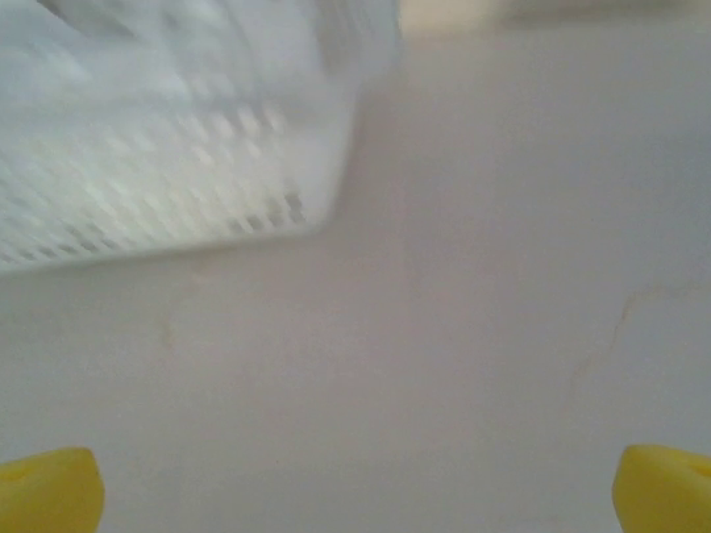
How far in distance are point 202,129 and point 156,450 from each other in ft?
0.41

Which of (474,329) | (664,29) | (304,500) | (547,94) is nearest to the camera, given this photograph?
(304,500)

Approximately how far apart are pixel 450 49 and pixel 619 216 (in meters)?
0.21

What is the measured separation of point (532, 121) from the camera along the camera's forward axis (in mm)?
342

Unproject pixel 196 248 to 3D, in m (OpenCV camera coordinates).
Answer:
(-0.083, -0.010, 0.269)

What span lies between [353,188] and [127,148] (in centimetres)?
14.1

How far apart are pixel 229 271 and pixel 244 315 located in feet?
0.10

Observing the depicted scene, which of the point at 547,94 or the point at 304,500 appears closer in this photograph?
the point at 304,500

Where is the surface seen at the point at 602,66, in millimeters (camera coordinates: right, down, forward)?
(181, -147, 383)

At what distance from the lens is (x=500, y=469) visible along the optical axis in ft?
0.62

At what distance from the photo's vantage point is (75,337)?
0.24 metres

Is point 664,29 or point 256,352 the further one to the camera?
point 664,29

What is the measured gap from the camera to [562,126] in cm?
33.5

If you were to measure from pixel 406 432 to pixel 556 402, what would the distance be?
6.2 cm

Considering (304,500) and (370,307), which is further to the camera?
(370,307)

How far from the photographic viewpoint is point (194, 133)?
18.9 cm

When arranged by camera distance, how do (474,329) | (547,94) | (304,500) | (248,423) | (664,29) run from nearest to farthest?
(304,500), (248,423), (474,329), (547,94), (664,29)

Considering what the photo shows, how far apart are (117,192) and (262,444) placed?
0.12m

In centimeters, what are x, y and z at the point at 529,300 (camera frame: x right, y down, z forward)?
(8.1, 1.6, 24.2)

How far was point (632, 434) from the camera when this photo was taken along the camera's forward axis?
19.6 centimetres

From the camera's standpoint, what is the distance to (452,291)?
249 mm

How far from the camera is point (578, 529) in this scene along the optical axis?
0.17 meters

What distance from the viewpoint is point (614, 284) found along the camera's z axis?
246mm
